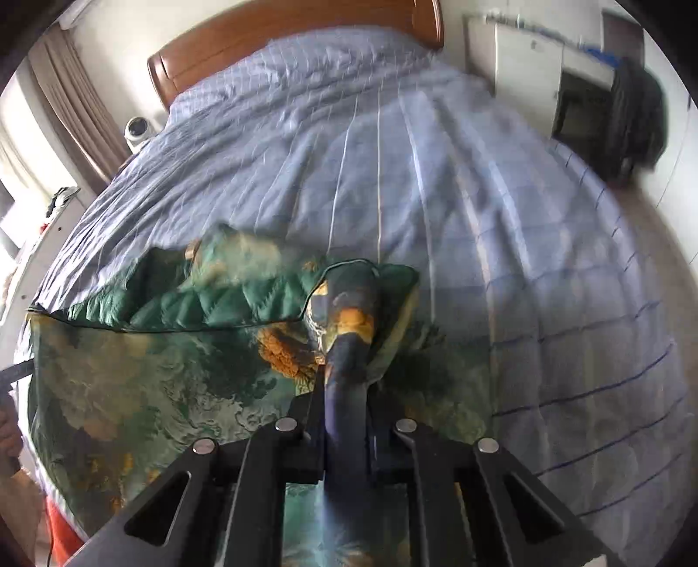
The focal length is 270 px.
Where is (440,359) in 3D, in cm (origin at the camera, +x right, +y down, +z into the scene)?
(6.8, 4.1, 17.6)

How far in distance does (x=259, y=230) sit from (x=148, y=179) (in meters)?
0.599

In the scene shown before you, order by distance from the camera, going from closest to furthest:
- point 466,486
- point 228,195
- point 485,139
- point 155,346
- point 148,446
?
point 466,486 < point 148,446 < point 155,346 < point 485,139 < point 228,195

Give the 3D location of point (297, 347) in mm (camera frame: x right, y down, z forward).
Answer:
(-31, 31, 171)

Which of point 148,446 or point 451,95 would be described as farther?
point 451,95

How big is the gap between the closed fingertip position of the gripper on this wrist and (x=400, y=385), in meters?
0.055

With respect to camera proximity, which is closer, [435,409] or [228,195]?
[435,409]

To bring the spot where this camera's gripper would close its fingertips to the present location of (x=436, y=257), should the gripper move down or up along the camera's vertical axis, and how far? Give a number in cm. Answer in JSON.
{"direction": "up", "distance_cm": 7.5}

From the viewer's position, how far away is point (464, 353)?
17.8cm

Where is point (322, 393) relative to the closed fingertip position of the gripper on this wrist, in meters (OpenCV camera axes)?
(-0.009, -0.001, -0.032)

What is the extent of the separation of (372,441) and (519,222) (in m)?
0.247

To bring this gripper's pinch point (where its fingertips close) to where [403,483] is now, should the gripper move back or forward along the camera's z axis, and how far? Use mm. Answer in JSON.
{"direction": "back", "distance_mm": 66}

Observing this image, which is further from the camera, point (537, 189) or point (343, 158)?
point (343, 158)

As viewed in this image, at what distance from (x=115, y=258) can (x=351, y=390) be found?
1.783ft

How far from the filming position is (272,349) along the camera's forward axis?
0.173 meters

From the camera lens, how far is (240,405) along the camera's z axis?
0.170 meters

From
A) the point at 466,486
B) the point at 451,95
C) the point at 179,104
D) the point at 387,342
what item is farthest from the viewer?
the point at 179,104

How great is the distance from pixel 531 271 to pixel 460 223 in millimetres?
85

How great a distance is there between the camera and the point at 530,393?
0.153 m

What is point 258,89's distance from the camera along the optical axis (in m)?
0.856

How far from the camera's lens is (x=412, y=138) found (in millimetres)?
337

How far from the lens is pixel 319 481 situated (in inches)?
2.72

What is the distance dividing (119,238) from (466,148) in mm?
645

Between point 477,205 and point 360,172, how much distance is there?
0.152m

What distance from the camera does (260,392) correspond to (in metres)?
0.173

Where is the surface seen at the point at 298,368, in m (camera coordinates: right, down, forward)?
(-0.029, 0.043, 0.166)

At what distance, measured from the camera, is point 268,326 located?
0.600 ft
